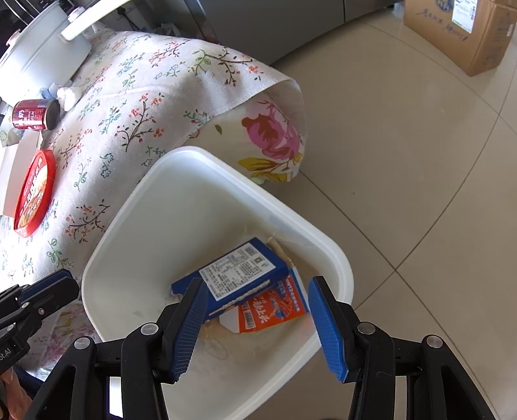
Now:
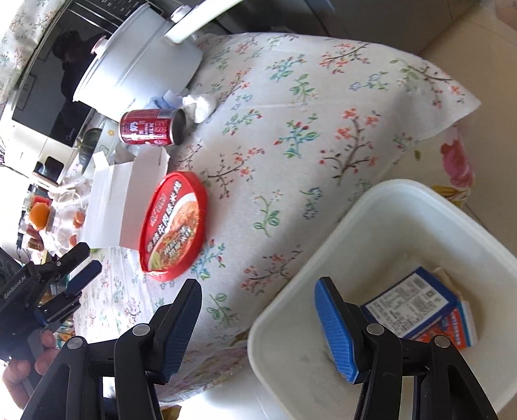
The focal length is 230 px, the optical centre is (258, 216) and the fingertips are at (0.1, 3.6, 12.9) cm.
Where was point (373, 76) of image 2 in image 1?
[173, 66]
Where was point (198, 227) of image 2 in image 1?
[45, 190]
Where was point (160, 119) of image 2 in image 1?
[39, 108]
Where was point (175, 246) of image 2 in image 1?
[33, 207]
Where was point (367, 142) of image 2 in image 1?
[150, 117]
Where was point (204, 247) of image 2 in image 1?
[49, 207]
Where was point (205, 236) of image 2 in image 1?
[51, 198]
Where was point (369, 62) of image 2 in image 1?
[179, 55]
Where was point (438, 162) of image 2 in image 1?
[244, 135]
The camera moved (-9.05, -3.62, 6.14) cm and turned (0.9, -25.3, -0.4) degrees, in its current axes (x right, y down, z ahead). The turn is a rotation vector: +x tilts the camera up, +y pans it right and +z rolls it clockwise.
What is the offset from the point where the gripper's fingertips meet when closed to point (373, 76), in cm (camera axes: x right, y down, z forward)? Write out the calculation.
Same point in image 1: (173, 66)
Lens distortion: too large to triangulate
Depth by eye ~ 14.9 cm
Right of the camera ~ 9.6 cm
Down from the camera ~ -11.7 cm
Offset = (right, down, depth) - fingertips = (9.6, -11.7, 14.9) - (0.1, 3.6, 12.9) = (9.5, -15.3, 2.0) cm
Between the fingers? no
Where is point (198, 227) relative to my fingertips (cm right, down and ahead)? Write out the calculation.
Same point in image 1: (45, 190)
Lens distortion: too large to triangulate
Depth by eye ~ 20.1 cm
Right of the camera ~ -5.4 cm
Down from the camera ~ 1.0 cm
Offset = (right, down, depth) - fingertips = (-5.4, 1.0, 20.1) - (0.1, 3.6, 12.9) = (-5.5, -2.6, 7.2) cm
Between the fingers? no
